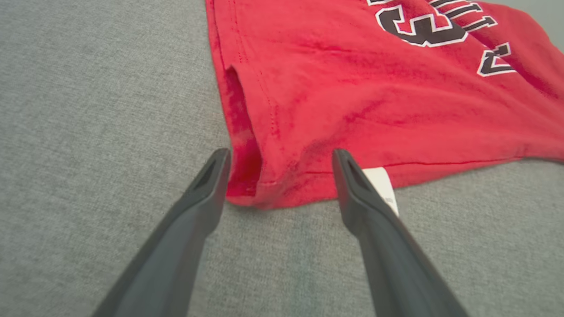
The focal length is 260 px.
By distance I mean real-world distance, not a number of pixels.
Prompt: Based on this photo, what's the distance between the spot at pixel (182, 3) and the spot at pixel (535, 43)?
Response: Approx. 32.6 centimeters.

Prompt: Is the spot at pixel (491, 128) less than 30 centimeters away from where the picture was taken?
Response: Yep.

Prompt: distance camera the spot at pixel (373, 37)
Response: Approx. 20.0 centimeters.

